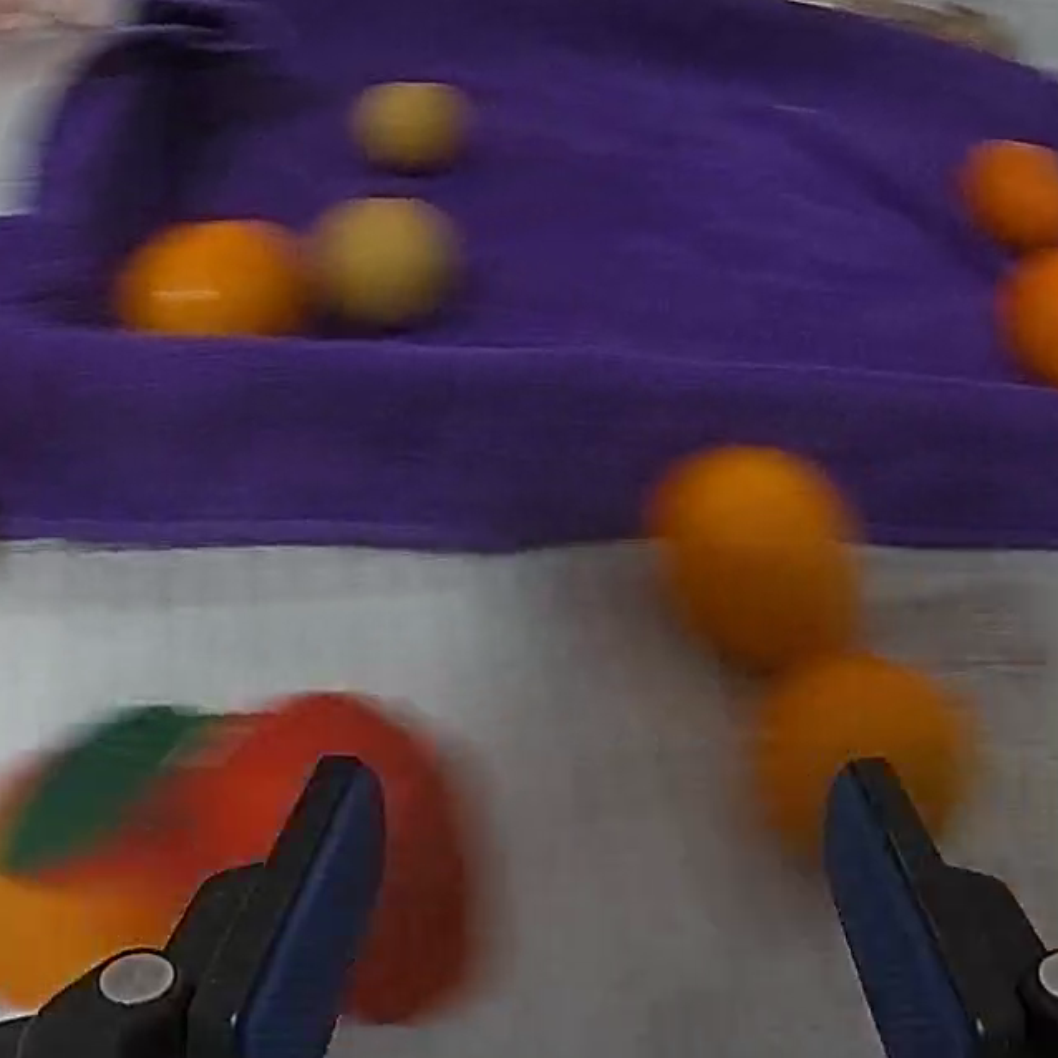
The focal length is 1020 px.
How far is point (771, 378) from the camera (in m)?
0.170
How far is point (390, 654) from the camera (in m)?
0.162
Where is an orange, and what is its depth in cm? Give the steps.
Position in the image: (755, 533)
Edges: (665, 585), (856, 522)
Size in the image = √((856 - 665)² + (585 - 522)²) = 201 px
Physical size ≈ 3.4 cm
Depth = focal length × physical size / size in the image = 1020 × 3.4 / 201 = 17.3 cm
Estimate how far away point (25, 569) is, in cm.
15.3
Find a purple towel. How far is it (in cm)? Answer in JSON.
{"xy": [700, 196], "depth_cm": 27.1}
